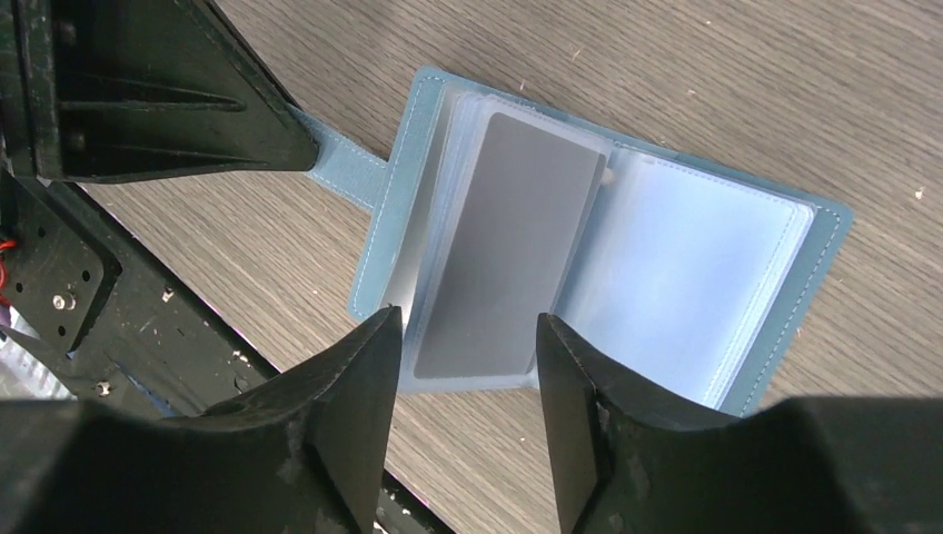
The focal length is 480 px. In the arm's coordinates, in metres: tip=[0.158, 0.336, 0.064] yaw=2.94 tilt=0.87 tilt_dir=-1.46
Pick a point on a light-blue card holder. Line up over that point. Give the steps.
Light-blue card holder: pixel (708, 245)
Where the gripper would land: (464, 323)
Offset right in the image ≈ 0.074 m
Offset up in the image ≈ 0.024 m
Image right, in the arm's axes = (cos(yaw), sin(yaw)) = (cos(2.94), sin(2.94)) = (-0.980, 0.200)
Image up, in the arm's axes = (-sin(yaw), cos(yaw)) = (-0.200, -0.980)
Move = offset right × image right + offset up × image up = 0.074 × (-0.980, 0.200) + 0.024 × (-0.200, -0.980) = (-0.077, -0.009) m
New position = tip + move = (0.158, 0.336) + (-0.077, -0.009) = (0.081, 0.327) m
Distance to move = √((-0.077)² + (-0.009)²) = 0.078 m
Lined up to begin with (within 0.02 m)? 0.078 ≥ 0.02, so no
